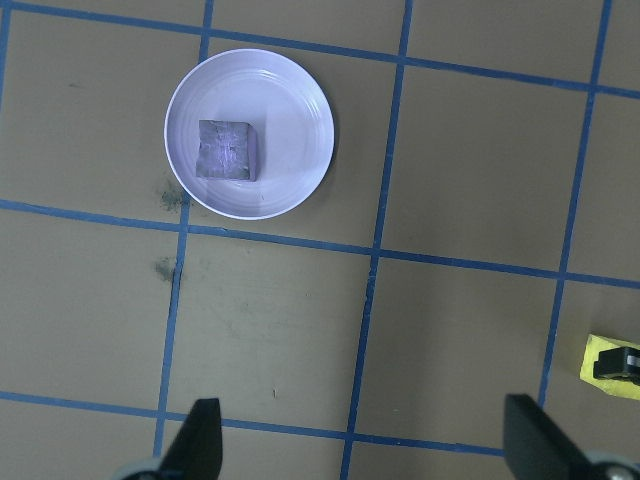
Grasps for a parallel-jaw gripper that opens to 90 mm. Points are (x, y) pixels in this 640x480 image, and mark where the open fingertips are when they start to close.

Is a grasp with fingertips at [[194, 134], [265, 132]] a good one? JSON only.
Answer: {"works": true}

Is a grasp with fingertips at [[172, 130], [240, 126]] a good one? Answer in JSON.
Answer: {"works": false, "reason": "finger_hits_object"}

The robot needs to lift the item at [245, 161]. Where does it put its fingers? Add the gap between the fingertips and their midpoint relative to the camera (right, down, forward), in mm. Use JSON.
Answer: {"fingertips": [[194, 152], [263, 154]], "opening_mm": 79, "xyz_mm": [-112, -97, 537]}

